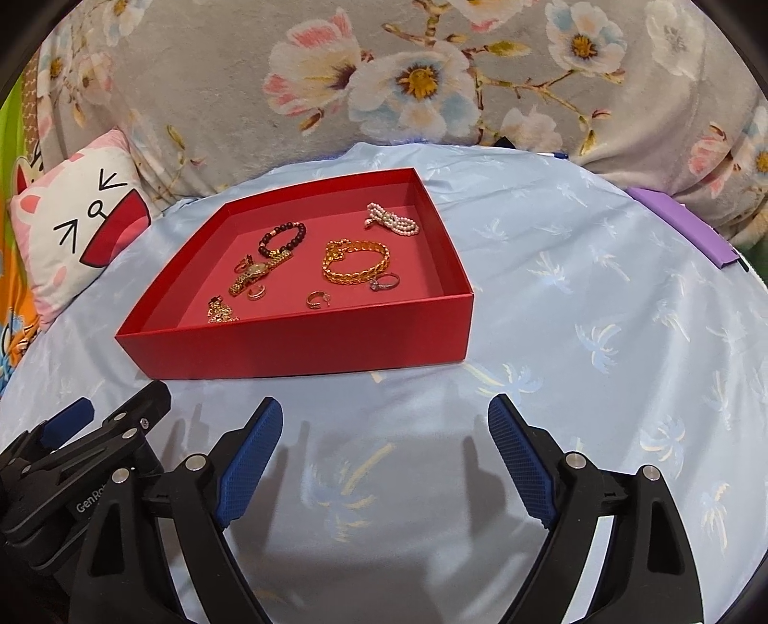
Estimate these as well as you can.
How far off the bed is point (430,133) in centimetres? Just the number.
6
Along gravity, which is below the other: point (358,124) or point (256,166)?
point (256,166)
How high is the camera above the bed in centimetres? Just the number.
14
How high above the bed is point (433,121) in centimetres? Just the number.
8
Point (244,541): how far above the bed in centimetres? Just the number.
0
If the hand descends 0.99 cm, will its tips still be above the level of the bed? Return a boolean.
True
